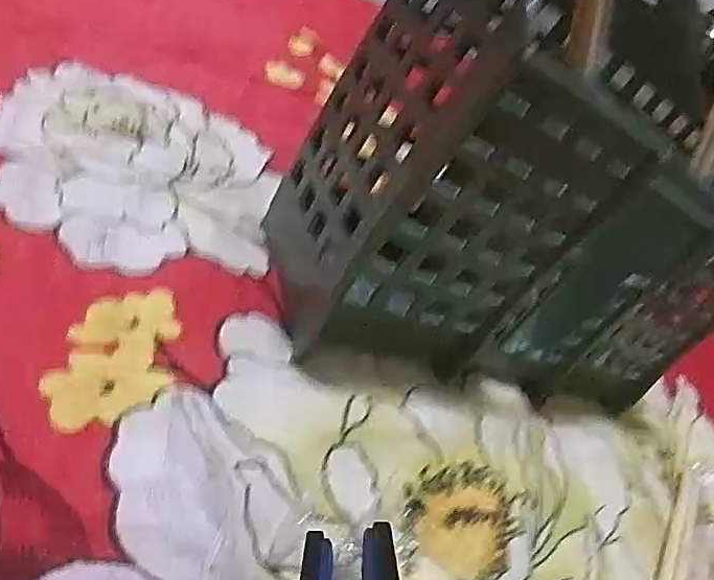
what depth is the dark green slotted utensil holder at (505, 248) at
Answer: About 18.3 cm.
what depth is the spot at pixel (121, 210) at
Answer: About 18.5 cm.
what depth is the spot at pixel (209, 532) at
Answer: About 12.8 cm.
